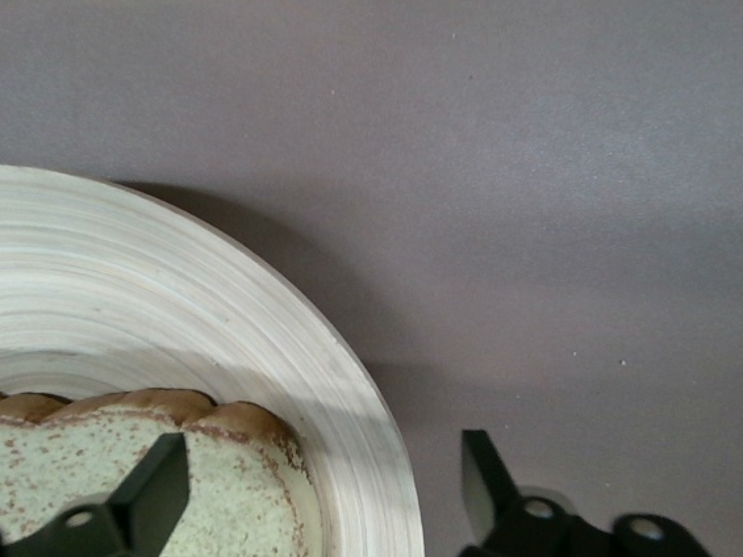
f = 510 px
gripper lateral delta to the bread seen at [23, 455]: 111 millimeters to the left
TCP lateral offset to the plate seen at [79, 287]: 87 millimeters to the left
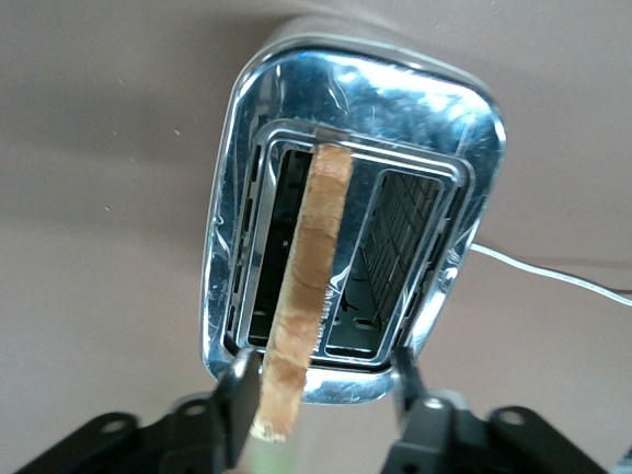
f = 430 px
gripper lateral delta to the bread seen at [308, 270]: 9 millimeters to the left
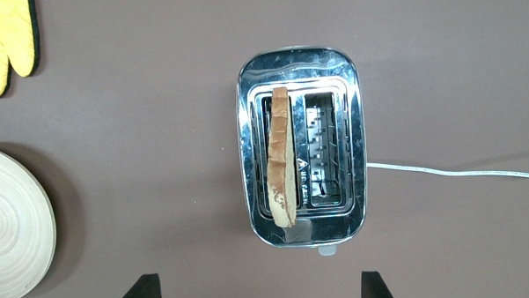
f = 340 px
gripper lateral delta to the bread seen at [280, 171]: 9 millimeters to the right
